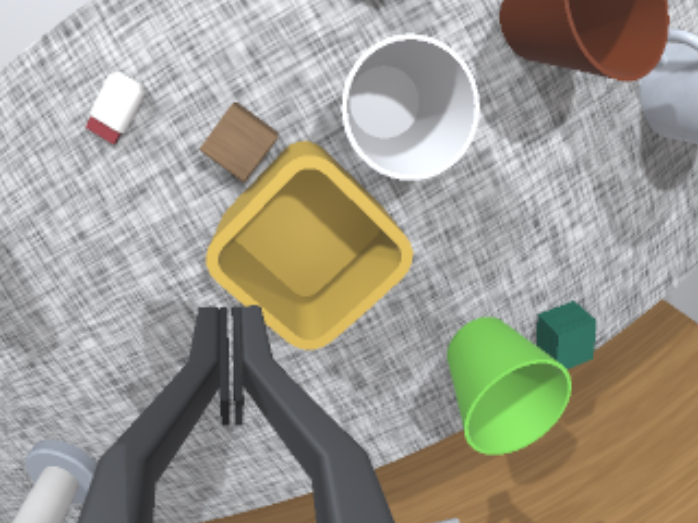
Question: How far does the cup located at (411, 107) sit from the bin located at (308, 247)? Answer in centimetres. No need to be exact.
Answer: 13 centimetres

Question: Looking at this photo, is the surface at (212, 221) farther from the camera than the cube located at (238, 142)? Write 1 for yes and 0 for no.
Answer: 1

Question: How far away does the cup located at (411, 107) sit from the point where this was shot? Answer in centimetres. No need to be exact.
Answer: 33 centimetres

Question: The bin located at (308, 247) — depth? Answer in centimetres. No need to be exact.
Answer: 36 centimetres

